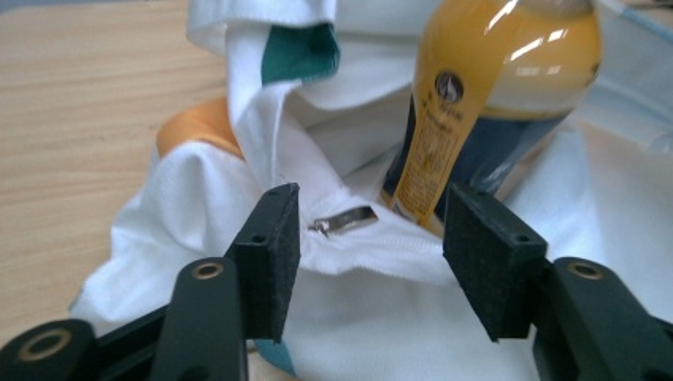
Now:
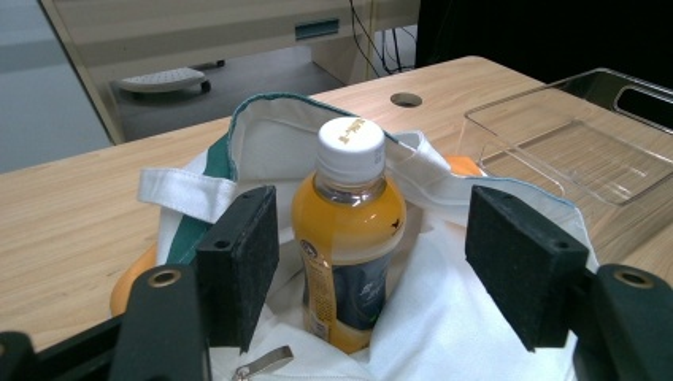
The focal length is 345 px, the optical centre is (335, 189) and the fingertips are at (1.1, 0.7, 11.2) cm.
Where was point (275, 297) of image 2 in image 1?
[343, 180]
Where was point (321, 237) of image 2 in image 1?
[481, 65]
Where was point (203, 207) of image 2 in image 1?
[304, 12]
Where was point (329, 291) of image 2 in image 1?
[444, 166]
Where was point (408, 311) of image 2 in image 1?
[529, 220]
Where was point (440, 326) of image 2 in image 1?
[575, 239]
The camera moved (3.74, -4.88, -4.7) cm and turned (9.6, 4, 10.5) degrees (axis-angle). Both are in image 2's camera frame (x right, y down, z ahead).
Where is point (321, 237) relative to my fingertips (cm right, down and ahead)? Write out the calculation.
Same point in image 1: (481, 65)
Lens distortion: small
With the camera's turn undone = (481, 65) rotated by (-9.6, -4, -10.5) degrees = (429, 109)
Disparity in y = 109 − 237 = -128 px
Pixels from centre = 109 − 189 = -80 px
Depth = (focal length × move down − pixels from centre × move ahead) ÷ disparity = (345 × (-4.88) − (-80) × (-4.7)) ÷ (-128) = (-1683.6 − 376) ÷ (-128) = -2059.6 ÷ (-128) = 16.1 cm
Right of the camera = (x − centre x) × depth ÷ focal length = (321 − 335) × 16.1 ÷ 345 = -0.7 cm
Down from the camera = (y − centre y) × depth ÷ focal length = (237 − 189) × 16.1 ÷ 345 = 2.2 cm
From the fingertips = (right, down, depth) − fingertips = (-0.7, 2.2, 16.1) − (1.1, 0.7, 11.2) = (-1.8, 1.5, 4.9) cm
Is that point where the fingertips would close? no
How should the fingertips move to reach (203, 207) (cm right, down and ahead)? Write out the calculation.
Same point in image 1: (304, 12)
Lens distortion: small
With the camera's turn undone = (304, 12) rotated by (-9.6, -4, -10.5) degrees = (257, 88)
Disparity in y = 88 − 207 = -119 px
Pixels from centre = 88 − 189 = -101 px
Depth = (focal length × move down − pixels from centre × move ahead) ÷ disparity = (345 × (-4.88) − (-101) × (-4.7)) ÷ (-119) = (-1683.6 − 474.7) ÷ (-119) = -2158.3 ÷ (-119) = 18.1 cm
Right of the camera = (x − centre x) × depth ÷ focal length = (203 − 335) × 18.1 ÷ 345 = -6.9 cm
Down from the camera = (y − centre y) × depth ÷ focal length = (207 − 189) × 18.1 ÷ 345 = 0.9 cm
From the fingertips = (right, down, depth) − fingertips = (-6.9, 0.9, 18.1) − (1.1, 0.7, 11.2) = (-8.0, 0.2, 6.9) cm
Is that point where the fingertips would close? no
